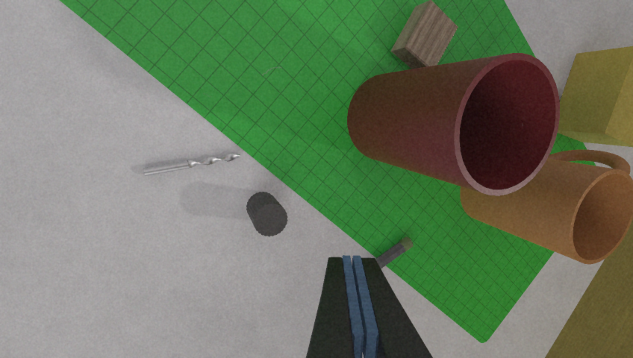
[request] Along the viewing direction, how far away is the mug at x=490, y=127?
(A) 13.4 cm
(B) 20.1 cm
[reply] B
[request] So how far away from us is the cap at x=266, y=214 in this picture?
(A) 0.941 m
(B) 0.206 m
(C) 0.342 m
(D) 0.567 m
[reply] B
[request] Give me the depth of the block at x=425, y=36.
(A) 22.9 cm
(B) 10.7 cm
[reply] A
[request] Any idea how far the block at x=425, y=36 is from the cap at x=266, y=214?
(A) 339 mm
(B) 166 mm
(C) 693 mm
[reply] B
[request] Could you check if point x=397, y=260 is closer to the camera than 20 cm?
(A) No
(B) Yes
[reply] A
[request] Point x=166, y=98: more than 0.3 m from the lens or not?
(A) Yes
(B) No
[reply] B
